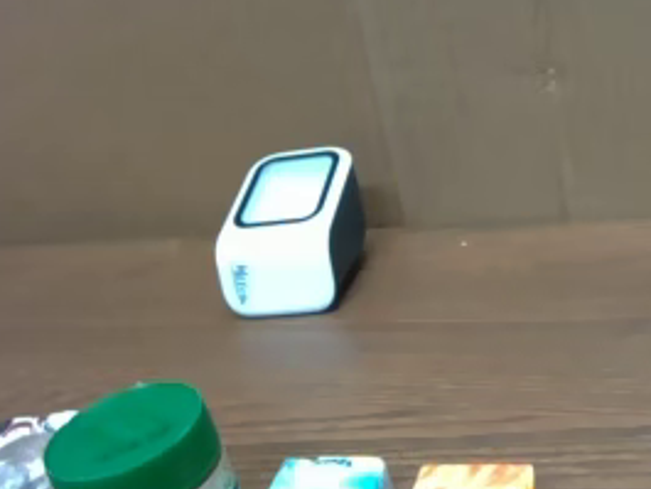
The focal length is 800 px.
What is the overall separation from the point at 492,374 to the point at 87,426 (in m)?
0.221

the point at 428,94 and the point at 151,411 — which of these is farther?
the point at 428,94

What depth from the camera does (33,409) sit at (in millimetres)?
575

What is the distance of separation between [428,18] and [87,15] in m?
0.334

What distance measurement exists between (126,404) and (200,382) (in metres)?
0.182

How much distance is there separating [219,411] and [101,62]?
1.383 feet

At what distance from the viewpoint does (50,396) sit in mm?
584

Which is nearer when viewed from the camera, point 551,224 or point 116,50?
point 551,224

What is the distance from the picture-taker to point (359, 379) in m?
0.496

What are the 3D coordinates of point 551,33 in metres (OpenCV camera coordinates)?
(0.169, -0.158, 0.577)

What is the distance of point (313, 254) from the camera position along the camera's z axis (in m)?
0.576

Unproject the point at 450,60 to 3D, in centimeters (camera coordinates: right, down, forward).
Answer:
(10.0, -14.5, 62.4)

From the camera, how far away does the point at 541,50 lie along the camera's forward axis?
1.922 feet

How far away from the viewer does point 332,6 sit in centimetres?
65.3

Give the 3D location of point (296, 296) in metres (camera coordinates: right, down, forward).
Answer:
(-0.018, 0.037, 0.591)

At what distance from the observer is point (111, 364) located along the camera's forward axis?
0.608 m

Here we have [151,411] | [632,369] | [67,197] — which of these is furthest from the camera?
[67,197]

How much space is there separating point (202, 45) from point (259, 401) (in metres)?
0.359

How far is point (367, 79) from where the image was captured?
667mm

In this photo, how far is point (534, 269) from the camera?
1.861 ft

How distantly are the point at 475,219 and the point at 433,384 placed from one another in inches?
9.44

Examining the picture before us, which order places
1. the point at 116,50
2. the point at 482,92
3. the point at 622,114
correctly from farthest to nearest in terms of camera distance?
1. the point at 116,50
2. the point at 482,92
3. the point at 622,114

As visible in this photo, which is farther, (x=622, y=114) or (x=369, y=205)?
(x=369, y=205)
